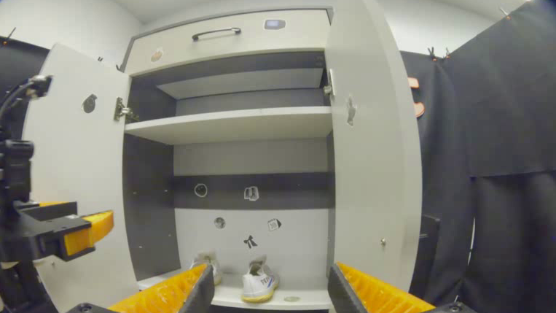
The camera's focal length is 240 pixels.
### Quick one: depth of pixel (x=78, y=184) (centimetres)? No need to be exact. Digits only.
31

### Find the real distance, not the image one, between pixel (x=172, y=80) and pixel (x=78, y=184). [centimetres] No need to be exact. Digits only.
38

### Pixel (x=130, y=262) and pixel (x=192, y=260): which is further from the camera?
pixel (x=192, y=260)

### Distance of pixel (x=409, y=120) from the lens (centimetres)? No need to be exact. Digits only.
16

